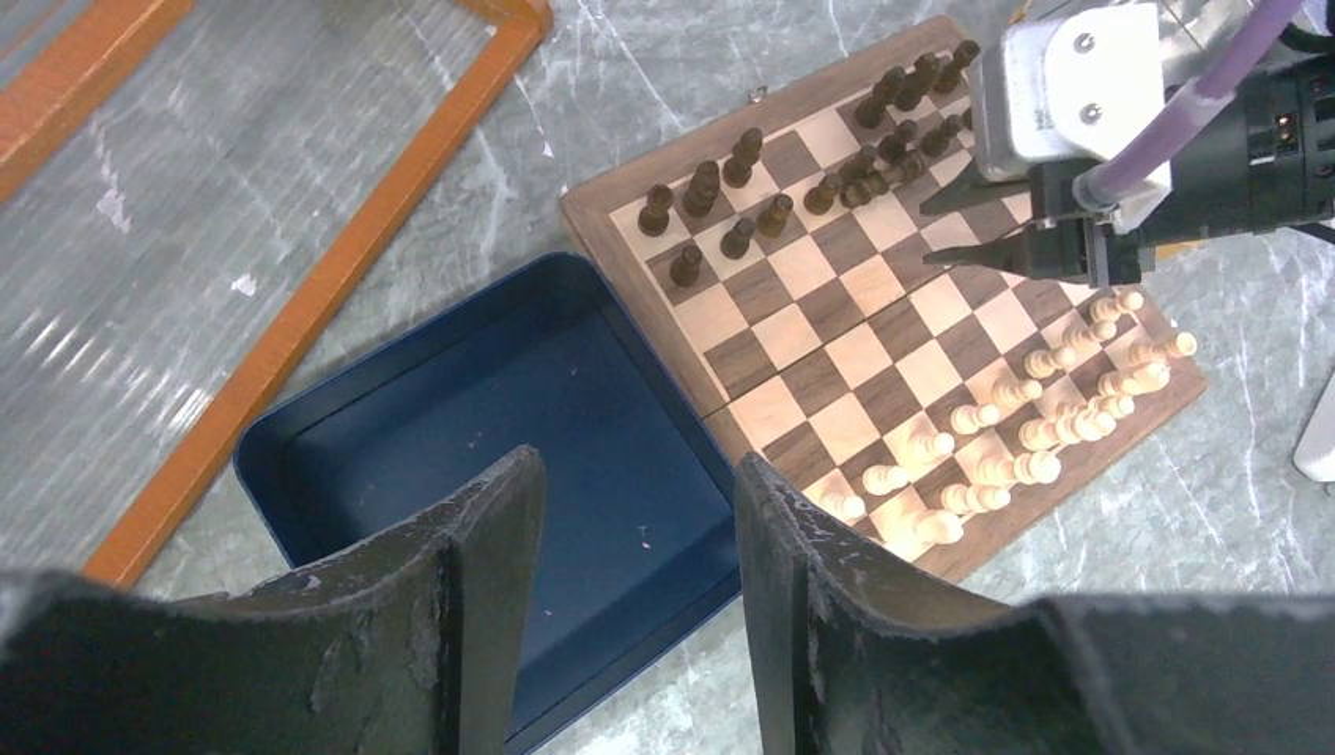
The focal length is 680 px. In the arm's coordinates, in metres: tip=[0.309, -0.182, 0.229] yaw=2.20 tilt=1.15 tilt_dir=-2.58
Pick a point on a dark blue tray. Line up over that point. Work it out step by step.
Dark blue tray: pixel (531, 368)
Spot straight below the gripper: (587, 518)
Offset right in the picture: about -0.034 m
Offset up in the picture: about 0.079 m
Picture right, in the arm's axes = (cos(yaw), sin(yaw)) = (cos(2.20), sin(2.20)) = (-0.589, 0.808)
Picture up, in the arm's axes = (-sin(yaw), cos(yaw)) = (-0.808, -0.589)
Move = offset right * picture right + offset up * picture up = -0.034 * (-0.589, 0.808) + 0.079 * (-0.808, -0.589) = (-0.044, -0.074) m
Goal = tip + move = (0.309, -0.182) + (-0.044, -0.074) = (0.265, -0.256) m
Length of the move = sqrt((-0.044)^2 + (-0.074)^2) = 0.086 m
Lined up to begin with (within 0.02 m)? 0.086 >= 0.02, so no
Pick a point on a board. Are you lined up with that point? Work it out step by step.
Board: pixel (827, 342)
Spot straight below the gripper: (587, 518)
Offset right in the picture: about 0.126 m
Offset up in the picture: about 0.097 m
Picture right, in the arm's axes = (cos(yaw), sin(yaw)) = (cos(2.20), sin(2.20)) = (-0.589, 0.808)
Picture up, in the arm's axes = (-sin(yaw), cos(yaw)) = (-0.808, -0.589)
Move = offset right * picture right + offset up * picture up = 0.126 * (-0.589, 0.808) + 0.097 * (-0.808, -0.589) = (-0.153, 0.045) m
Goal = tip + move = (0.309, -0.182) + (-0.153, 0.045) = (0.156, -0.137) m
Length of the move = sqrt((-0.153)^2 + 0.045^2) = 0.159 m
Lined up (within 0.02 m)? 0.159 >= 0.02, so no
